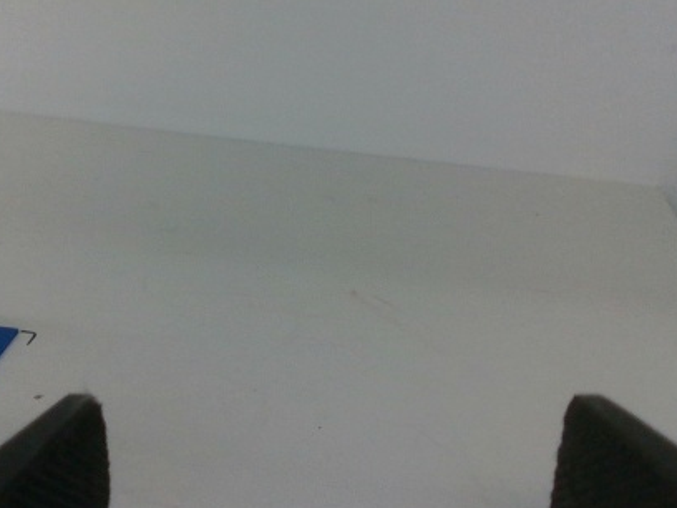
please estimate depth for the spot at (538,65)
Roughly is fine. Say it as you would aloud.
=> Sixty centimetres
How far off is the spot at (480,92) from whoever took this picture? Roughly is fine. Say it as you would aloud.
=> Sixty-two centimetres
Between the spot at (400,47) and the spot at (521,384), which is nearer the lens?
=> The spot at (521,384)
Is the spot at (311,98) at a shallower depth than the spot at (160,459)? Yes or no?
=> No
Say the depth of the spot at (647,332). Roughly is fine. Say it as you would aloud.
=> Forty-three centimetres
